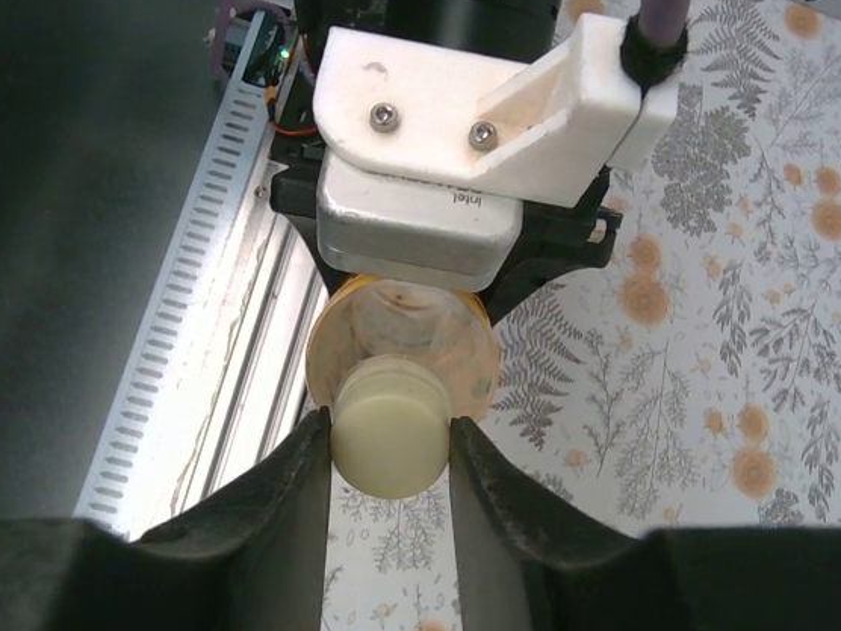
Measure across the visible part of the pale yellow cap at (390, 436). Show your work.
Real size ≈ 3.6 cm
Opposite edges: (386, 498), (396, 356)
Size in the image = √((396 - 386)² + (498 - 356)²) = 142 px
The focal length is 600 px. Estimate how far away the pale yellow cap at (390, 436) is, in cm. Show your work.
Distance = focal length · real size / size in the image = 600 · 3.6 / 142 = 15.2 cm
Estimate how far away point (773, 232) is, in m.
0.551
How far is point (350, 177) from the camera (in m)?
0.117
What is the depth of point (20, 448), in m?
0.412
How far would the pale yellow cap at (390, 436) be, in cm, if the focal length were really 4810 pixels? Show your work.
Distance = focal length · real size / size in the image = 4810 · 3.6 / 142 = 121.9 cm
